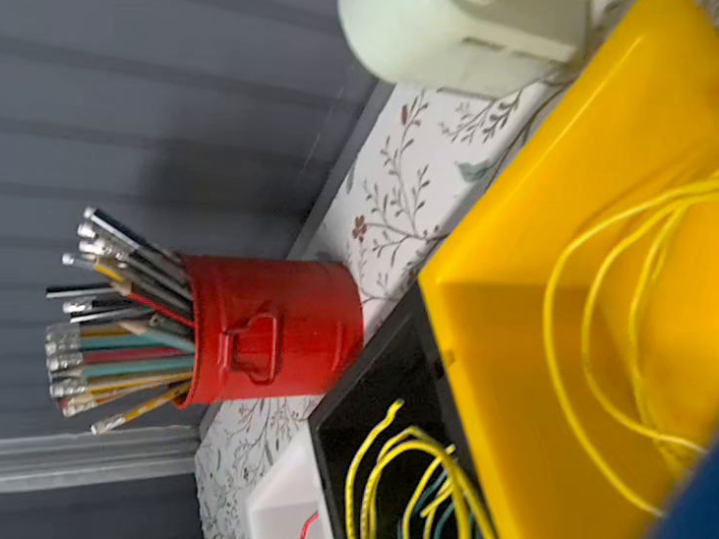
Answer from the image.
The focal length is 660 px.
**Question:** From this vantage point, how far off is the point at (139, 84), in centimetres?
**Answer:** around 43.3 centimetres

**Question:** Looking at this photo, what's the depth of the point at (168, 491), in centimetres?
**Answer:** around 84.0 centimetres

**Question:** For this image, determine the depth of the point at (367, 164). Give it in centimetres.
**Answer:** around 45.1 centimetres

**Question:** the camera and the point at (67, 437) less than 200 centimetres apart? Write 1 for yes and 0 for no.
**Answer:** 1

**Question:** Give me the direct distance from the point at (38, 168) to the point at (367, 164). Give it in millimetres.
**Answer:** around 222 millimetres

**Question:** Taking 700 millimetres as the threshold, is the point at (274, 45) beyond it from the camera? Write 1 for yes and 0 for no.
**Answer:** 0

